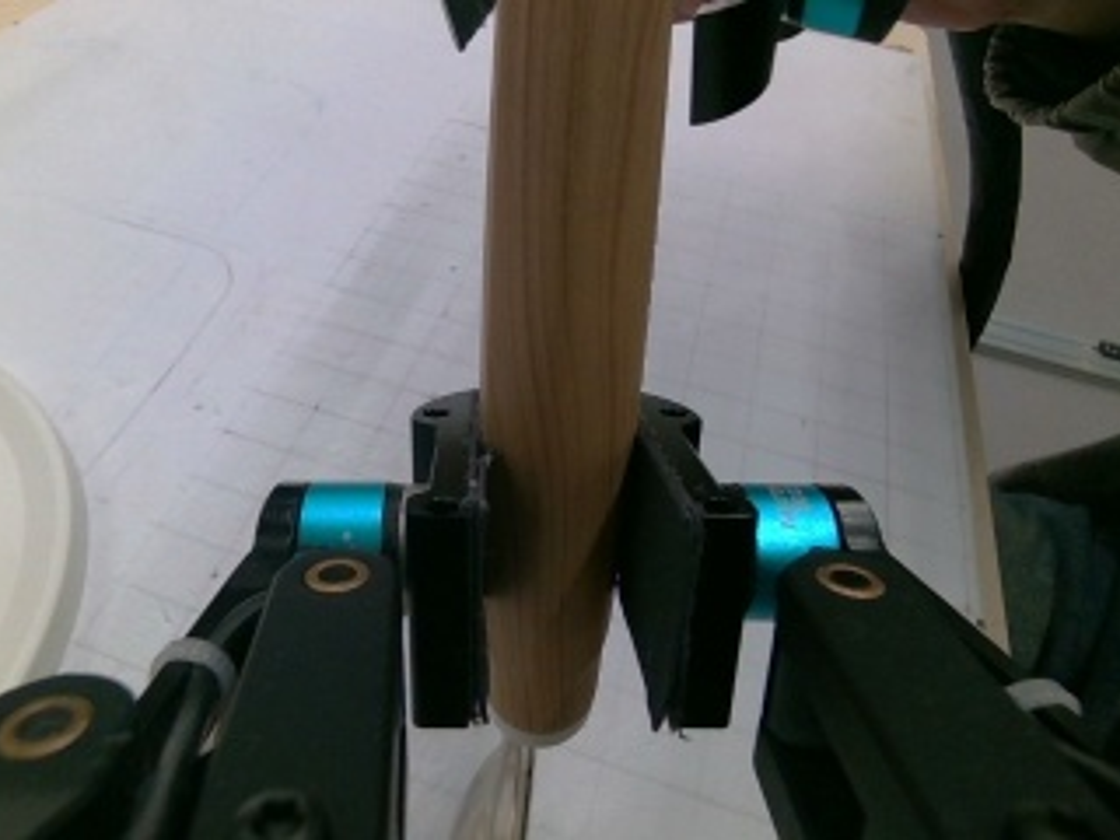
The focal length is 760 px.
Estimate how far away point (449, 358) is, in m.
0.278
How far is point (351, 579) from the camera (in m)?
0.073
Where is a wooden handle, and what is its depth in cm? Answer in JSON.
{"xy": [582, 47], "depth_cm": 7.3}
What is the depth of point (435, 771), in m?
0.189
